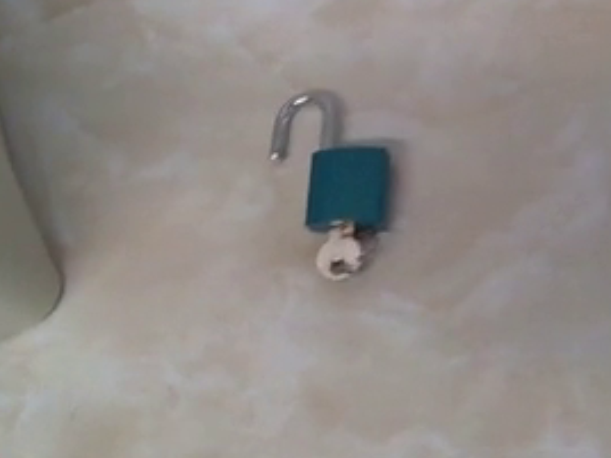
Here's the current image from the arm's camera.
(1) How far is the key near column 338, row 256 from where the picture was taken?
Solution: about 0.268 metres
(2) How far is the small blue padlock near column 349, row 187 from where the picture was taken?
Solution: about 0.271 metres
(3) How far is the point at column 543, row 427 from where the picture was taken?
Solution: about 0.239 metres
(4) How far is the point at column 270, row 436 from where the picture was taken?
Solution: about 0.262 metres
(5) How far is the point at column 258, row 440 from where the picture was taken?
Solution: about 0.262 metres
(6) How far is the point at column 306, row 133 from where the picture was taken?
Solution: about 0.293 metres
